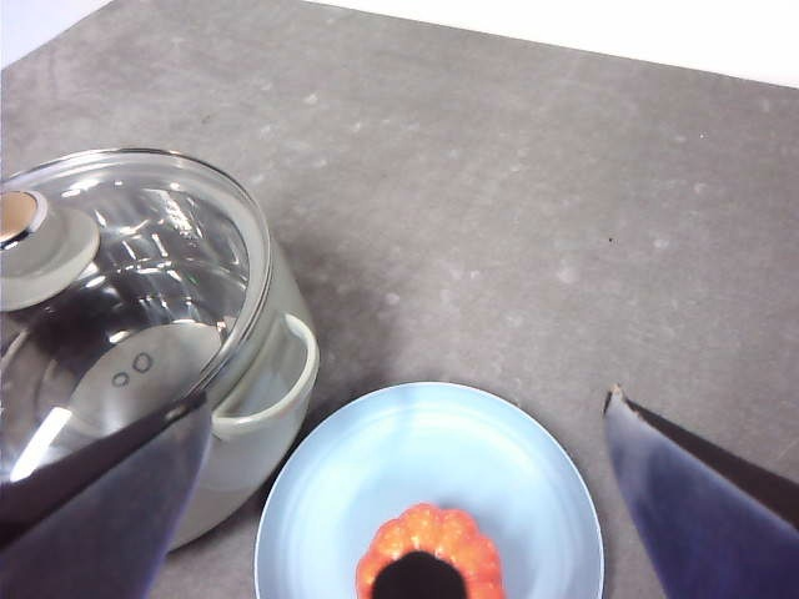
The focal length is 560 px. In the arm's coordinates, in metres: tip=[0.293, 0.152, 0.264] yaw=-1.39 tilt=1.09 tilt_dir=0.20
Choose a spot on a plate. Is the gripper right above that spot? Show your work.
Plate: at (425, 463)
Spot straight below the gripper: below the image
Gap right in the image ≈ 0.003 m
Gap up in the image ≈ 0.096 m
Image right, in the arm's axes = (cos(yaw), sin(yaw)) = (cos(-1.39), sin(-1.39)) = (0.180, -0.984)
Image up, in the arm's axes = (-sin(yaw), cos(yaw)) = (0.984, 0.180)
Move = gap right * image right + gap up * image up = 0.003 * (0.180, -0.984) + 0.096 * (0.984, 0.180) = (0.095, 0.014) m
Target = tip + move = (0.293, 0.152) + (0.095, 0.014) = (0.388, 0.166) m
Distance to move = sqrt(0.095^2 + 0.014^2) = 0.096 m
Lined up (within 0.02 m)? 0.096 >= 0.02, so no
